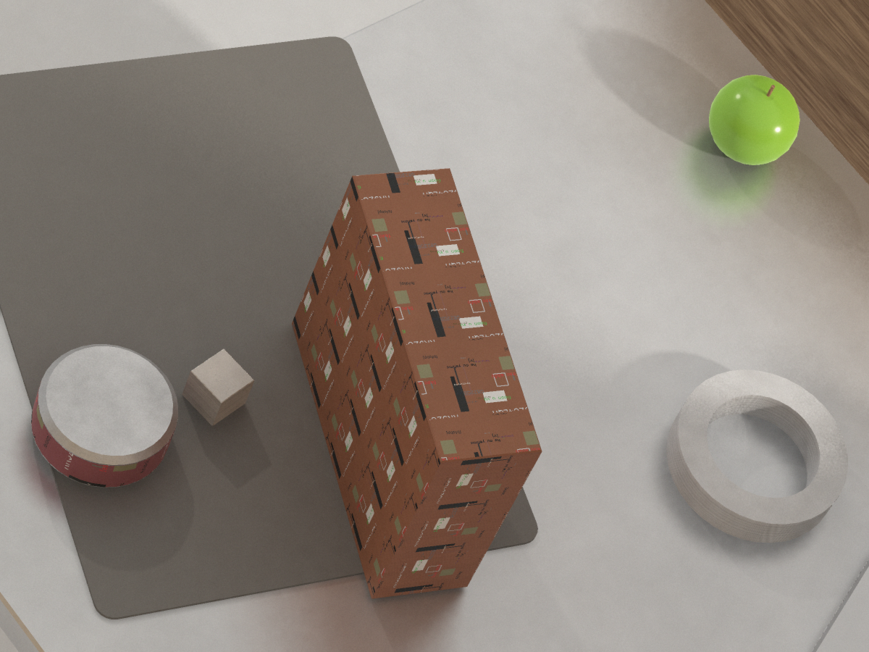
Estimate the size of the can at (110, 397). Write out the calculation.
Real size: about 8.8 cm
Endpoints: (84, 484), (125, 348)
Apparent size = sqrt((125 - 84)^2 + (484 - 348)^2) = 142 px
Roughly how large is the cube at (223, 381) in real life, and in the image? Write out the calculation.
Real size: about 3.8 cm
Endpoints: (195, 408), (240, 366)
Apparent size = sqrt((240 - 195)^2 + (408 - 366)^2) = 62 px
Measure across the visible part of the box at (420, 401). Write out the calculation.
Real size: about 25.4 cm
Endpoints: (355, 175), (471, 577)
Apparent size = sqrt((471 - 355)^2 + (577 - 175)^2) = 418 px
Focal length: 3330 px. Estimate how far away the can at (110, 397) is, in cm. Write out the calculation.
Depth = focal length * real size / apparent size = 3330 * 8.8 / 142 = 206.4 cm
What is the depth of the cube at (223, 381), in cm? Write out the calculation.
Depth = focal length * real size / apparent size = 3330 * 3.8 / 62 = 204.1 cm
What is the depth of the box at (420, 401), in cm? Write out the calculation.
Depth = focal length * real size / apparent size = 3330 * 25.4 / 418 = 202.3 cm
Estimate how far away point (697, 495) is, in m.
2.095
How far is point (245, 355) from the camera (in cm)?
208.0
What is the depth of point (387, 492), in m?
1.964
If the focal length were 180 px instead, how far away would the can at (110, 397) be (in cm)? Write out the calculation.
Depth = focal length * real size / apparent size = 180 * 8.8 / 142 = 11.2 cm
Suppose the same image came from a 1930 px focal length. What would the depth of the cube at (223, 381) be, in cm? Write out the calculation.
Depth = focal length * real size / apparent size = 1930 * 3.8 / 62 = 118.3 cm
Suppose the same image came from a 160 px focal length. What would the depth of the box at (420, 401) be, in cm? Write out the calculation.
Depth = focal length * real size / apparent size = 160 * 25.4 / 418 = 9.7 cm
